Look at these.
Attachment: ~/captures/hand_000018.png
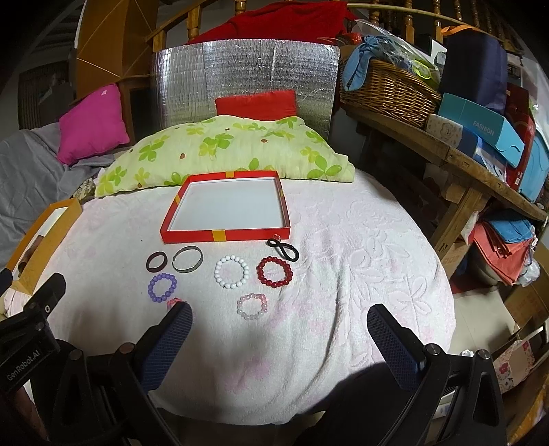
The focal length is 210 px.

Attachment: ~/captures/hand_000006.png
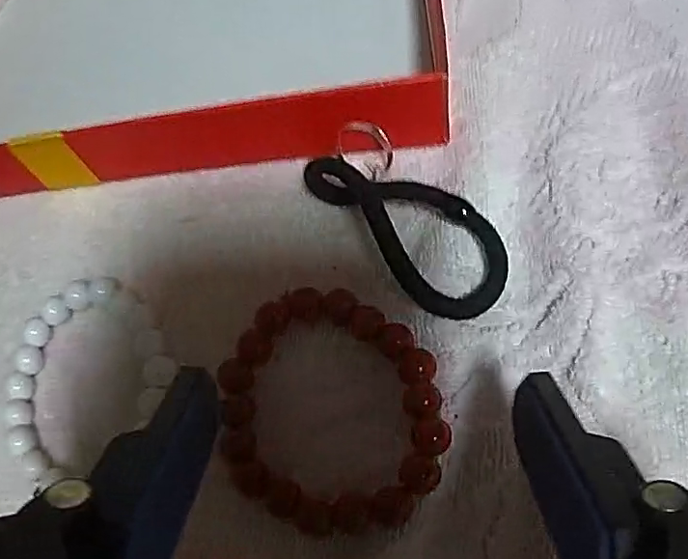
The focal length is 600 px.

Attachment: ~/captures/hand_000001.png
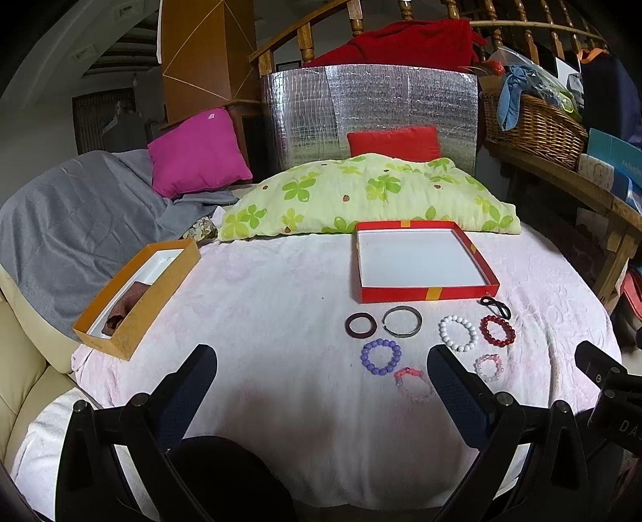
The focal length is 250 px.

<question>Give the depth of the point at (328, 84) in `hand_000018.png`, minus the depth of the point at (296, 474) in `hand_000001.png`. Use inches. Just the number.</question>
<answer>25.3</answer>
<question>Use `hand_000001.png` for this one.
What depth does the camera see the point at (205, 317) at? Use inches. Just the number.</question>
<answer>16.7</answer>
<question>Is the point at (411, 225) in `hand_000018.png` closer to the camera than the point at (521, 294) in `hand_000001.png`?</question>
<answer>No</answer>
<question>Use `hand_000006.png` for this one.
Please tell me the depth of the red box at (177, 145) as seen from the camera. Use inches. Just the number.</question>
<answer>7.3</answer>
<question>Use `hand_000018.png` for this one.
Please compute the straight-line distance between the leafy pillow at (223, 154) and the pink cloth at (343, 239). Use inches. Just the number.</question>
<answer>16.5</answer>
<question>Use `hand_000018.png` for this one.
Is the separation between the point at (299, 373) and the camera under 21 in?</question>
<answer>Yes</answer>
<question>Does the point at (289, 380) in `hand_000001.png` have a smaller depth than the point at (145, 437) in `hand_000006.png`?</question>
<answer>No</answer>
